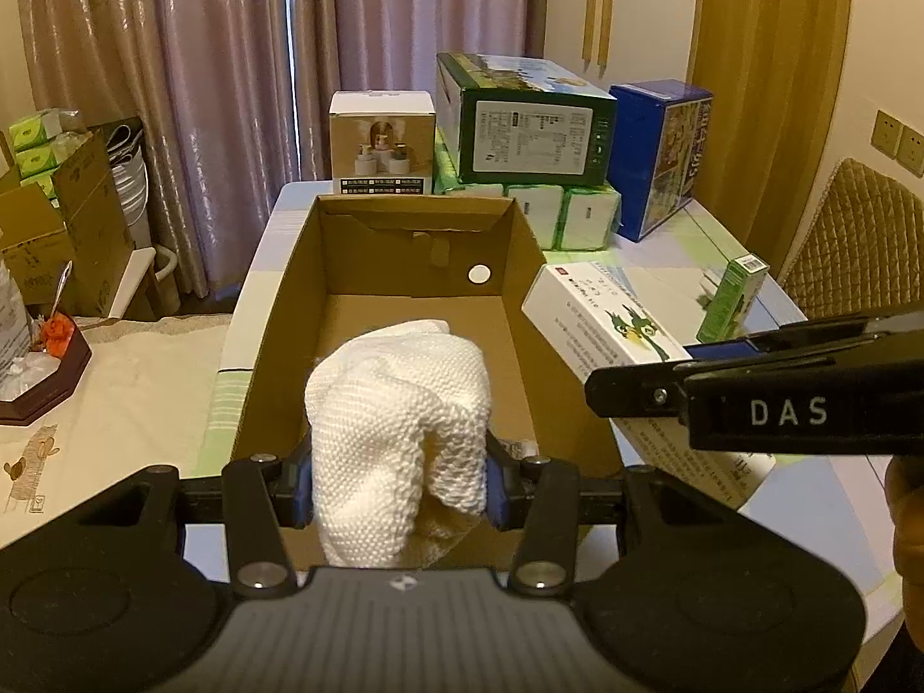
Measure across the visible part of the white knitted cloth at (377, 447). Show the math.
Actual span ~ 4.4 cm
Edges: (312, 453), (485, 439)
Apparent span = sqrt((485 - 312)**2 + (453 - 439)**2) = 174 px
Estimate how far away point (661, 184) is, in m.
0.64
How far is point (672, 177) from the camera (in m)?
0.66
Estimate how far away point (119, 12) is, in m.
1.11
